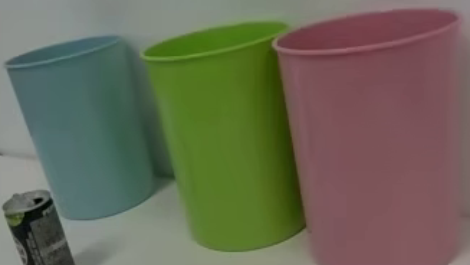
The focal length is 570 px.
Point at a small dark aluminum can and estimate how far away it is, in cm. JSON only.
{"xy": [39, 241], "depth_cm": 58.6}
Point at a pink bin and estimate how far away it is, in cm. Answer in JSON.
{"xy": [380, 144], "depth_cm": 43.9}
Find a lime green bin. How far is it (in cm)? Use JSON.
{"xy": [233, 133], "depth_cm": 53.7}
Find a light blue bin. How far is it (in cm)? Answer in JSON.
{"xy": [82, 124], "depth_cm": 69.6}
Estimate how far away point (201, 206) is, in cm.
60.3
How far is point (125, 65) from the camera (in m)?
0.731
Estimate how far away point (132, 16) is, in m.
0.720
